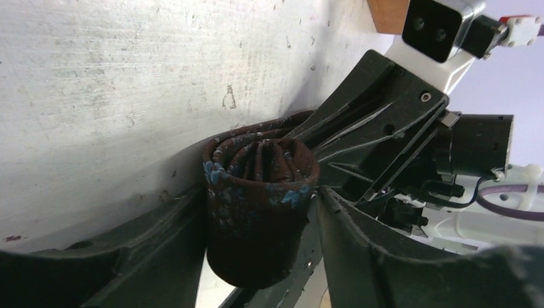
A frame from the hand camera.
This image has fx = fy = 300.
The spot at pixel column 113, row 172 has a depth from the camera of 0.104 m.
Comparing the spot at pixel column 118, row 115 with the spot at pixel column 410, row 159, the nearer to the camera is the spot at pixel column 118, row 115.
Measured point to point, the spot at pixel column 118, row 115 and the spot at pixel column 494, row 133 are 0.274 m apart.
Out of the spot at pixel column 380, row 117 and the spot at pixel column 494, row 133, the one further from the camera is the spot at pixel column 494, row 133.
